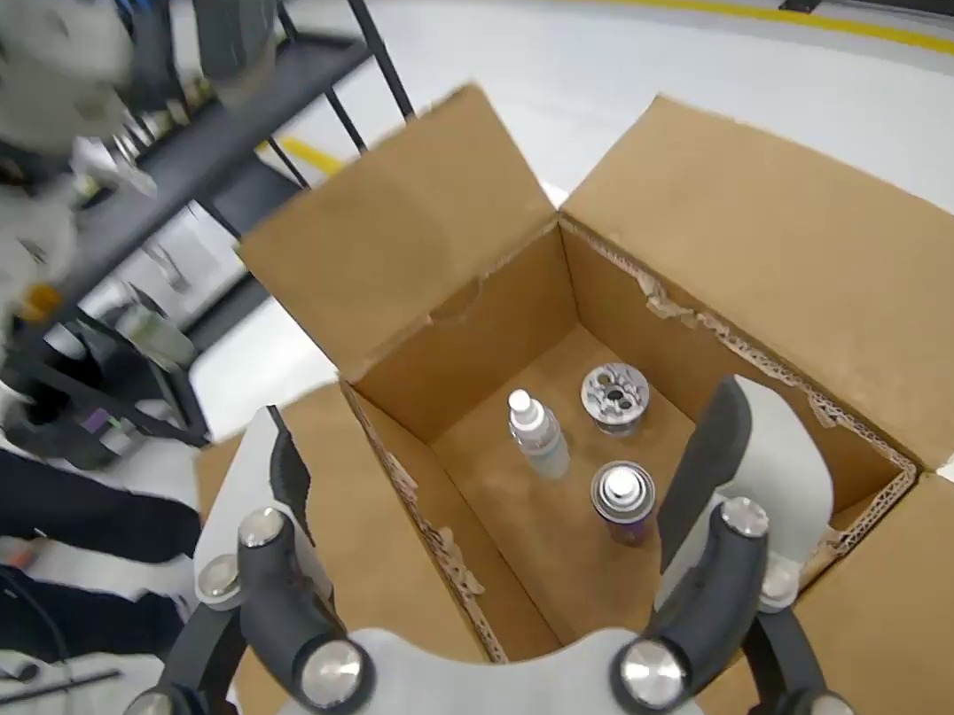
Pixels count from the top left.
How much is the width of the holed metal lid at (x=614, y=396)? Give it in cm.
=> approximately 6.2 centimeters
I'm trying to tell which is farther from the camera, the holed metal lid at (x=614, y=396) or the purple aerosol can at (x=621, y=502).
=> the holed metal lid
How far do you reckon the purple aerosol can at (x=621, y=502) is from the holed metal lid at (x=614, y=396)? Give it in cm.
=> approximately 11.8 centimeters
